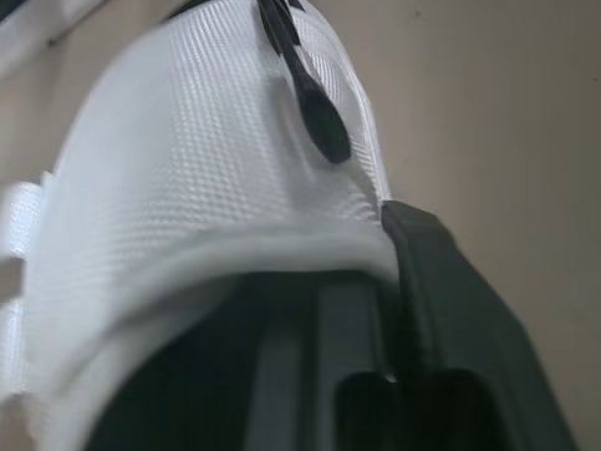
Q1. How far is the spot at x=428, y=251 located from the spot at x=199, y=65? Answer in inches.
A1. approximately 2.3 inches

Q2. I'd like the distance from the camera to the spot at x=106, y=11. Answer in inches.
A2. approximately 11.2 inches

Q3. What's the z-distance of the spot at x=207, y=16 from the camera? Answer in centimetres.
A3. approximately 10.9 centimetres

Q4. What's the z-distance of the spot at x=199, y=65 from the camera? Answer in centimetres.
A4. approximately 9.8 centimetres

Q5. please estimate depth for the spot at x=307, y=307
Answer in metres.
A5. approximately 0.066 metres

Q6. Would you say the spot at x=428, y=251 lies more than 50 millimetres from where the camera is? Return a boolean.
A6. true

